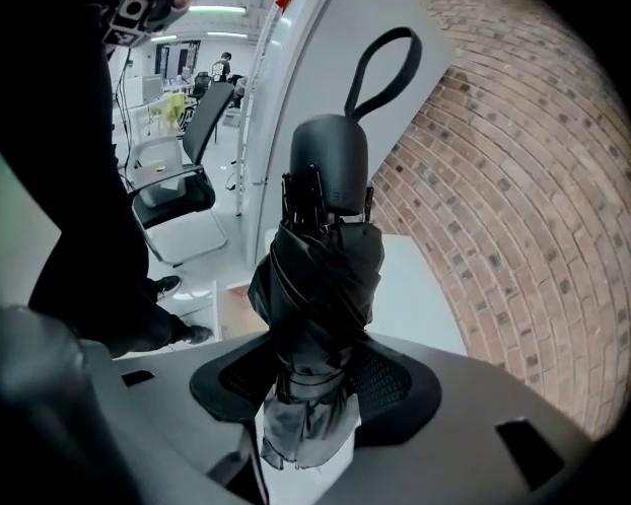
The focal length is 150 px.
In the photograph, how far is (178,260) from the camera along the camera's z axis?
0.801 metres

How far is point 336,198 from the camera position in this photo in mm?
87

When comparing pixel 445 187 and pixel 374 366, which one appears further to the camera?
pixel 445 187

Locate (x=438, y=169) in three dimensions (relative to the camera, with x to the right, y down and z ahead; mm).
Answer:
(464, -312, 446)

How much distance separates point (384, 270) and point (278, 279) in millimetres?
392

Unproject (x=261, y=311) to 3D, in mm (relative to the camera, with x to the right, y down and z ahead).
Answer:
(-36, 40, 96)

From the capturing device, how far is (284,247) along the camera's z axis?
0.085 m

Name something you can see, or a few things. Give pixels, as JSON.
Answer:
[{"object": "folded black umbrella", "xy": [321, 255]}]

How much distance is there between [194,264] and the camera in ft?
2.765

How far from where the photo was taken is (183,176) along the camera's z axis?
45.0 centimetres

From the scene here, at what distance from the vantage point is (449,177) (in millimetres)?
415

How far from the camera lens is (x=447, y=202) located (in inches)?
17.23

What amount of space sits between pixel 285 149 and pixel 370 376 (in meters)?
0.557

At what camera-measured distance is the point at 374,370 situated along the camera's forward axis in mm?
72

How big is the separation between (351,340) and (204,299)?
0.983 metres

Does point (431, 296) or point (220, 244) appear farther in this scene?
point (220, 244)

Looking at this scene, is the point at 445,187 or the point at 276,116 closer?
the point at 276,116

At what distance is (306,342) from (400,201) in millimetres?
720
